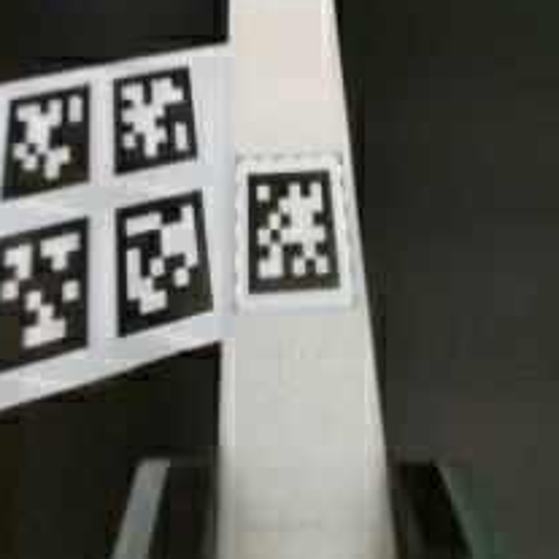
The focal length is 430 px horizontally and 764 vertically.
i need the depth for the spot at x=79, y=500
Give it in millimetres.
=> 187
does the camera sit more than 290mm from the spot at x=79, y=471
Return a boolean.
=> false
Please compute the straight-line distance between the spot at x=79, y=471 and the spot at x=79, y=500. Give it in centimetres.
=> 0.8
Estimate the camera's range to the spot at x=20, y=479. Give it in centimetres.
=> 18.9
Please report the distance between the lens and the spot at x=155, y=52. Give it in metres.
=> 0.285
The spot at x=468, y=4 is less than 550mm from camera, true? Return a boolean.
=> true
